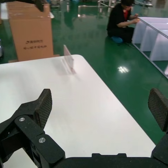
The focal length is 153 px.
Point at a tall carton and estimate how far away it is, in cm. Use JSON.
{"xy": [30, 29], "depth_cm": 153.7}
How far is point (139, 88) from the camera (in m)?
1.81
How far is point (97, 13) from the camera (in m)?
4.18
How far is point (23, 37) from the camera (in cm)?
155.4
